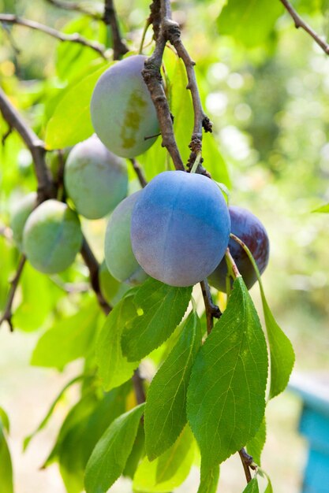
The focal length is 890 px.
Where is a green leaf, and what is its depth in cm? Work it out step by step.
Location: (229, 381)
Opposite edges: (212, 466), (241, 277)
Apparent span = sqrt((241 - 212)^2 + (466 - 277)^2) = 191 px
Real span: about 7.4 cm
Distance from the camera = focal length * real span / apparent span = 890 * 7.4 / 191 = 34.5 cm
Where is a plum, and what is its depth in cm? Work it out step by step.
Location: (180, 227)
Opposite edges: (175, 285), (185, 172)
Apparent span = sqrt((185 - 175)^2 + (285 - 172)^2) = 113 px
Real span: about 4.3 cm
Distance from the camera = focal length * real span / apparent span = 890 * 4.3 / 113 = 33.9 cm
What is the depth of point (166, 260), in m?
0.333
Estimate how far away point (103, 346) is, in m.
0.405
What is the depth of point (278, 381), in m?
0.390
